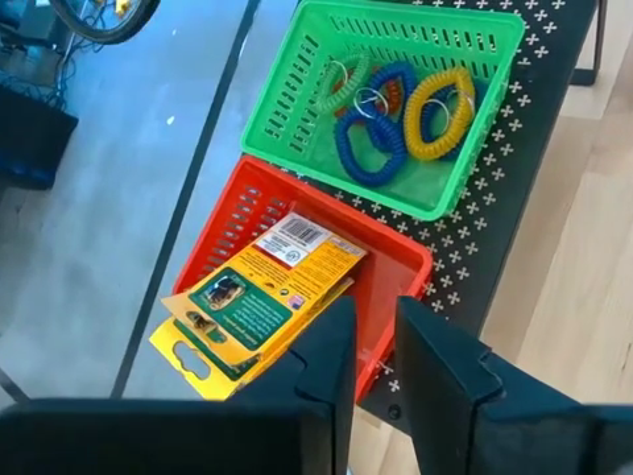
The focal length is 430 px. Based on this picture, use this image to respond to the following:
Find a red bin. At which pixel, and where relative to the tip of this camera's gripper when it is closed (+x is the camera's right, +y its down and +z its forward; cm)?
(402, 269), offset (4.2, 0.1, 16.7)

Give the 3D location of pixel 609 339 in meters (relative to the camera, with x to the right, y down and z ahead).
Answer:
(0.239, 0.083, 0.334)

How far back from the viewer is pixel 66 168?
245.0 cm

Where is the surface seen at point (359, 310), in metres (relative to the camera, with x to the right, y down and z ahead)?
(0.029, 0.050, 0.288)

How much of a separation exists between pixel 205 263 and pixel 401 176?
152 mm

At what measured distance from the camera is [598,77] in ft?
1.24

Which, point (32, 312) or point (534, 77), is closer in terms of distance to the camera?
point (534, 77)

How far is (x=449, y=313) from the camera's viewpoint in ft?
0.84

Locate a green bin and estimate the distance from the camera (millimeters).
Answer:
(305, 79), 314 millimeters

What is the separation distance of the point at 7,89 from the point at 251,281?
258.2 centimetres

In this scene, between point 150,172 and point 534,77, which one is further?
point 150,172

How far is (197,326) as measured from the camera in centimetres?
26.3

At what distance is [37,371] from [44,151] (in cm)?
117.7

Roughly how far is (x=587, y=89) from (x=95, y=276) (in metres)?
2.19

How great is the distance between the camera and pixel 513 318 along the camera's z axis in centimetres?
37.5

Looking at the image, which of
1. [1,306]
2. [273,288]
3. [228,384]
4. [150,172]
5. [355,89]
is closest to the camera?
[228,384]

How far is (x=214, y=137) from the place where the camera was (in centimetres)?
187.0

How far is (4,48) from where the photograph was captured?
9.880ft

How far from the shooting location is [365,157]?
1.038 ft
